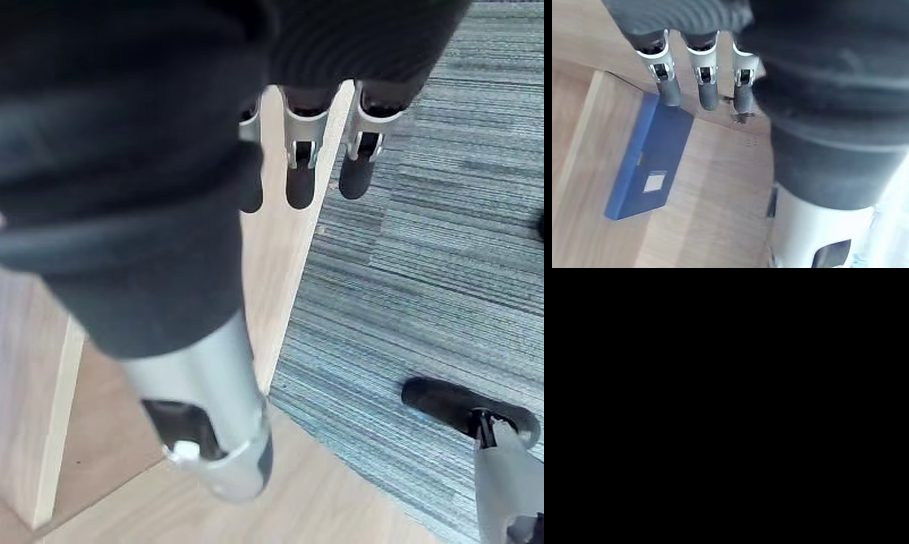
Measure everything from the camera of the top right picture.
i need the depth for the spot at pixel (624,107)
[mm] Roughly is fine. -> approx. 476 millimeters
What is the direct line distance between the spot at pixel (844,25) and the spot at pixel (711,107) (mm)? Roughly is fine. -> approx. 142 millimeters
Tell me the distance from the viewpoint to the spot at pixel (711,107). [mm] Roughly is fine. -> approx. 183 millimeters
distance from camera to the spot at pixel (844,25) (mm)? Roughly is fine. -> approx. 45 millimeters
need distance the spot at pixel (812,52) to the spot at pixel (648,62)
[mm] Roughly is fine. -> approx. 108 millimeters
Find the distance between the spot at pixel (648,62) and the camera. [mm] Roughly is fine. -> approx. 134 millimeters
How far away does the spot at pixel (812,52) sit from the point where this was shot (mm)? Roughly is fine. -> approx. 49 millimeters
Find the distance between the spot at pixel (799,148) and the camera. [mm] Roughly is fine. -> approx. 65 millimeters
